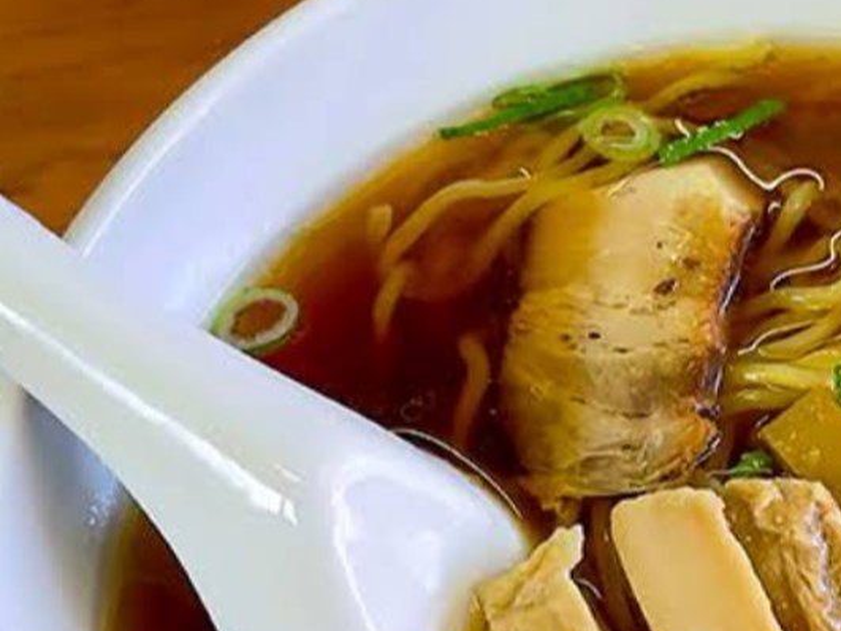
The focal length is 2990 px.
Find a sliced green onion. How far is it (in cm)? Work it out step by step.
Pixel: (540, 103)
Opposite edges: (441, 130), (623, 81)
Size in the image = √((623 − 441)² + (130 − 81)²) = 188 px
Actual size ≈ 2.5 cm
Distance = focal length × actual size ÷ size in the image = 2990 × 2.5 ÷ 188 = 39.8 cm
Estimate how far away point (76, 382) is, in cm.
33.4
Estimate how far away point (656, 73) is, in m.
0.402
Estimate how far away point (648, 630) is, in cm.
35.2
